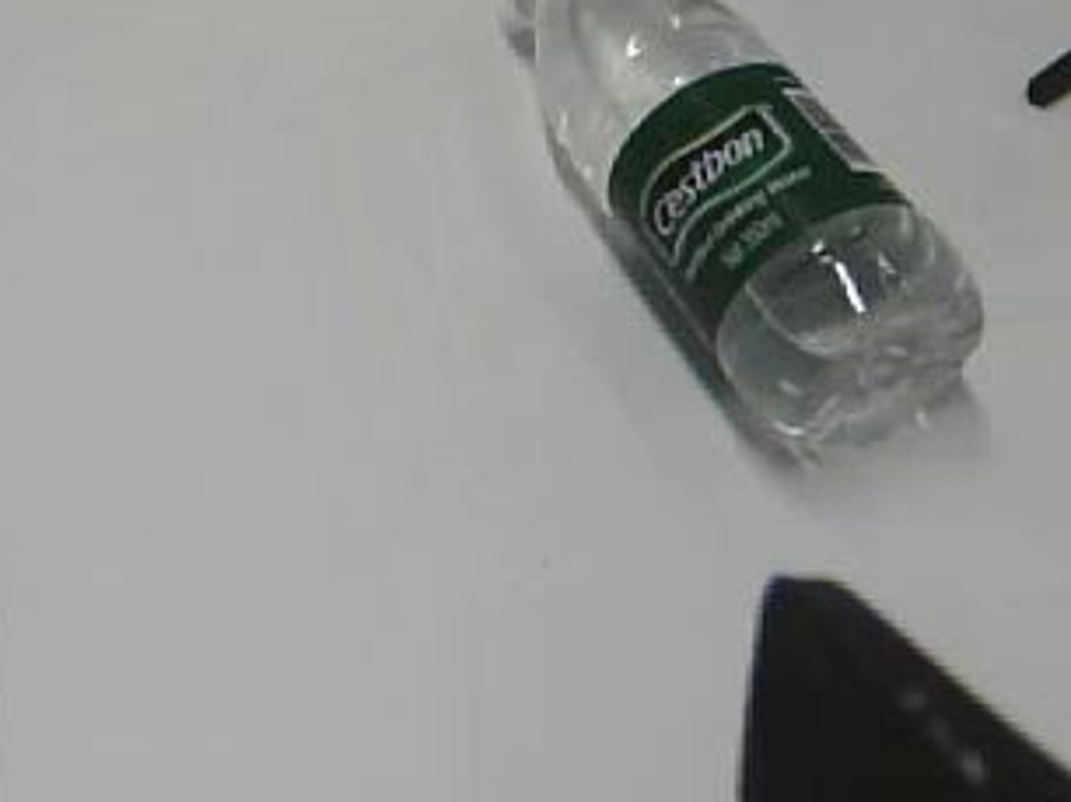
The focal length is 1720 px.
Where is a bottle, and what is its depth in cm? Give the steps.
Location: (827, 299)
Opposite edges: (624, 241), (813, 101)
Apparent size = √((813 - 624)² + (241 - 101)²) = 235 px
Actual size ≈ 5.8 cm
Distance from the camera = focal length · actual size / apparent size = 1720 · 5.8 / 235 = 42.5 cm
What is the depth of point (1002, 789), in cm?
8.9
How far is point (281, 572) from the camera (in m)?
0.404
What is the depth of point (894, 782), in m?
0.092
